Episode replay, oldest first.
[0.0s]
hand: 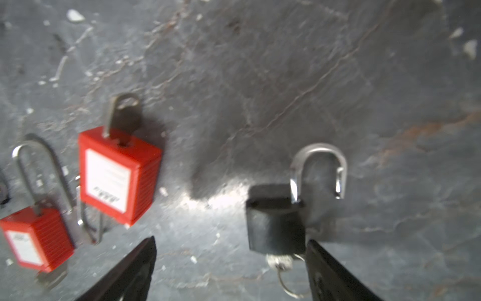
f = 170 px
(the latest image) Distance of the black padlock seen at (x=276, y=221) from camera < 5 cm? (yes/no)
no
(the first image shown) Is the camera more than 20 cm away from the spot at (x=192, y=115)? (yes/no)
no
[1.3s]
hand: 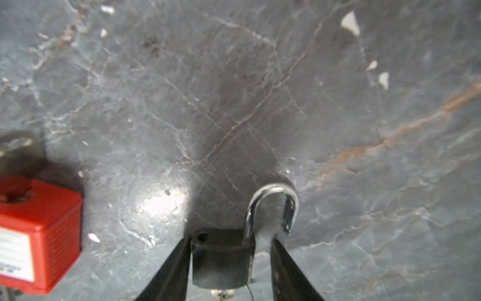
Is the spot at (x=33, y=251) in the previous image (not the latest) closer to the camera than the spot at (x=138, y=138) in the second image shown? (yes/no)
no
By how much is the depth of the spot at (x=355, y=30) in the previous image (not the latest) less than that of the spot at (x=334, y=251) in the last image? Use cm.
2.9 cm
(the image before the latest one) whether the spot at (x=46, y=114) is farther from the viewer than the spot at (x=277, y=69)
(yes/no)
yes
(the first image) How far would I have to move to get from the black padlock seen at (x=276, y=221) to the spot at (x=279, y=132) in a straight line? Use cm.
4.4 cm
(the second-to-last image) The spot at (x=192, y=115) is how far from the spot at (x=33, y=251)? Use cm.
17.5 cm
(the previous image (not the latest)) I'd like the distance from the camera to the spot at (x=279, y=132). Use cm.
8.7 cm
